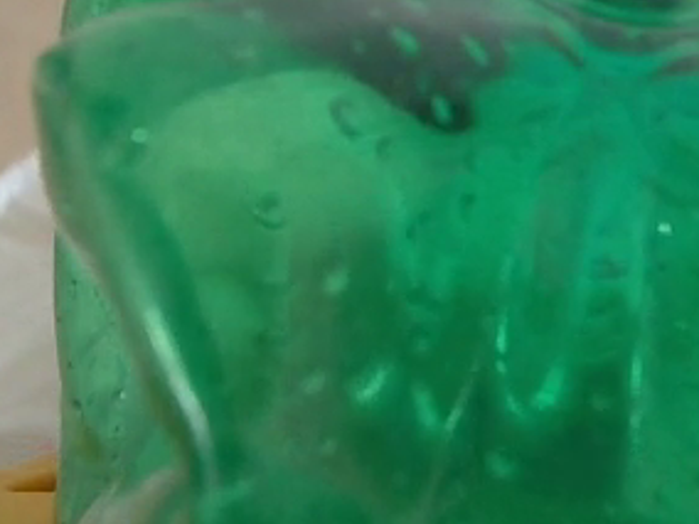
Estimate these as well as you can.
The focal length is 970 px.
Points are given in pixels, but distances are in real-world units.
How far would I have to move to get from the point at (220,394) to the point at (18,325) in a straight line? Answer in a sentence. As the crow flies, the point at (220,394) to the point at (18,325) is 7.9 inches.
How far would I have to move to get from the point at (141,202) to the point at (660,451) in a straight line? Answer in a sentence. As the crow flies, the point at (141,202) to the point at (660,451) is 1.4 inches.
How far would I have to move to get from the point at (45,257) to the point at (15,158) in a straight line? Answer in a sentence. As the crow flies, the point at (45,257) to the point at (15,158) is 15.3 inches.
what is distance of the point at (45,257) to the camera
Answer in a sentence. Looking through the camera, the point at (45,257) is about 9.7 inches away.
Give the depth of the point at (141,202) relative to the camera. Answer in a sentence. The point at (141,202) is at a depth of 2.4 inches.
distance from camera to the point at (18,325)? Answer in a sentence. The camera sees the point at (18,325) at a depth of 9.7 inches.
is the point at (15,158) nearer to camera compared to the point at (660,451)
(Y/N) N.
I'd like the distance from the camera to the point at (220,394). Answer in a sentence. Seen from the camera, the point at (220,394) lies at a depth of 2.3 inches.
